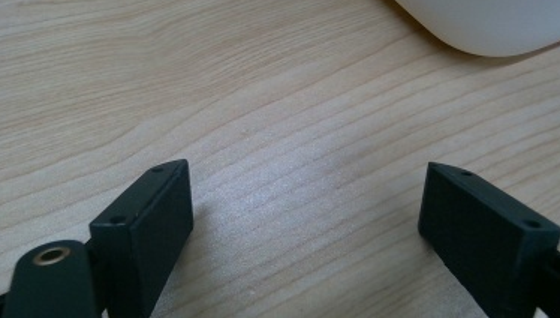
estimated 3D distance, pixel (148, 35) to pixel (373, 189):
12 cm
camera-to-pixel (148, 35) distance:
15 cm
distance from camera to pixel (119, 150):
12 cm
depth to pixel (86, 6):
15 cm
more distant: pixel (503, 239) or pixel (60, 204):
pixel (60, 204)
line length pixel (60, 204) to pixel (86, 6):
10 cm
